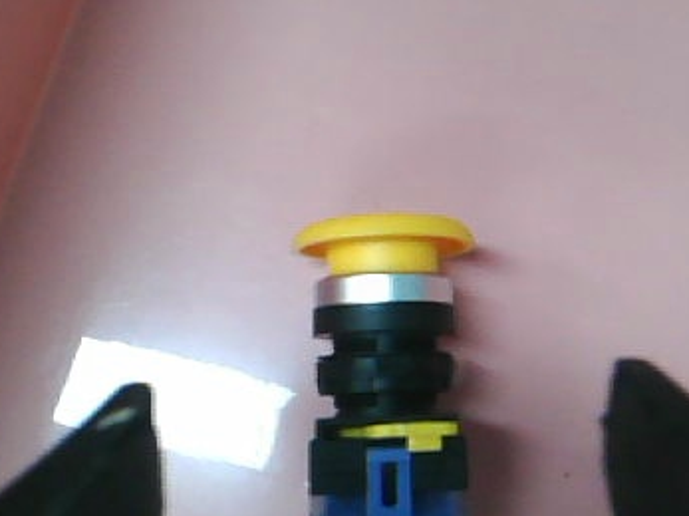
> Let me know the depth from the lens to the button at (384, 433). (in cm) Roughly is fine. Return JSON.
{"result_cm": 18}
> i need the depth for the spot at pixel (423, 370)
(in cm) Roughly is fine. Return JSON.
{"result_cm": 19}
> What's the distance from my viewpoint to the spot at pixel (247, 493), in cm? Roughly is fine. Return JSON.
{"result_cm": 22}
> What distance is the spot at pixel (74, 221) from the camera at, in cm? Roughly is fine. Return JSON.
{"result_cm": 23}
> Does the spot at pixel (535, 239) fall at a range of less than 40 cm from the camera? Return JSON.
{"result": true}
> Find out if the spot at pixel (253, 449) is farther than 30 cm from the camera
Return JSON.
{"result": false}
